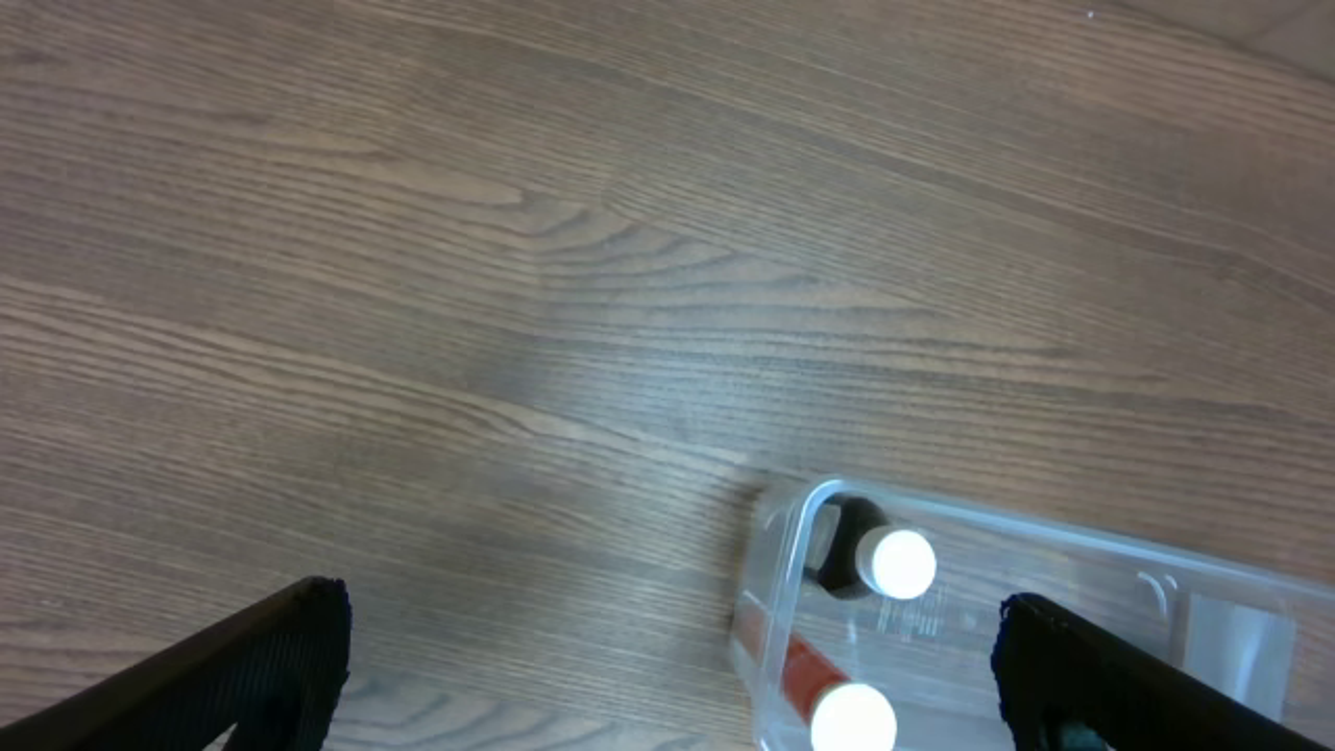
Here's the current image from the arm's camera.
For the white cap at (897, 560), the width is 3.4 cm.
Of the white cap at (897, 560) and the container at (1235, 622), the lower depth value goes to the white cap.
